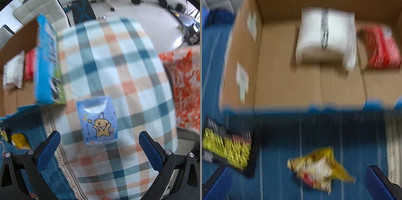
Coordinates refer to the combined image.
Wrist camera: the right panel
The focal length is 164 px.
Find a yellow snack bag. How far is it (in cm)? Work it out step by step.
Position in the image: (318, 171)
Edge pixels: (304, 183), (335, 159)
Apparent size = sqrt((335 - 304)^2 + (183 - 159)^2) = 39 px
Physical size ≈ 5.7 cm
Depth = focal length * physical size / apparent size = 164 * 5.7 / 39 = 24.0 cm
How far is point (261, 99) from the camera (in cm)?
29.6
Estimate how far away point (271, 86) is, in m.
0.302
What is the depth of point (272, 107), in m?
0.292
